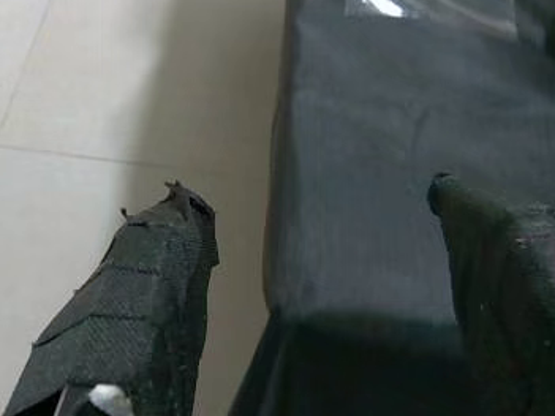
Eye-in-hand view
(1) What's the depth of the spot at (114,73) in this frame (cm)?
Solution: Roughly 100.8 cm.
(2) the spot at (7,0) vs the spot at (362,32), which is further away
Solution: The spot at (7,0).
(3) Tell me the distance from the viewpoint to the spot at (320,75). Use cm.
Solution: Roughly 22.9 cm.
(4) Estimate the distance between the camera and the spot at (449,76). Use cm.
Solution: Roughly 23.9 cm.
